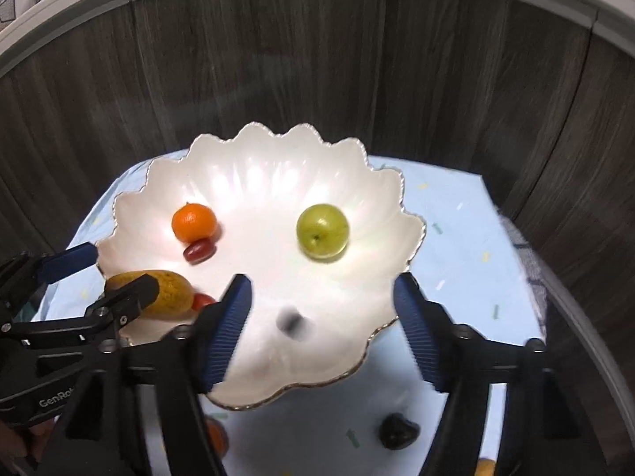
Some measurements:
is the green fruit at (321,227) more than 10 cm across
Return a boolean. False
Pretend the robot grabs the green fruit at (321,227) and brings it to the tangerine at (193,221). Does the gripper carry it left or right in the frame? Left.
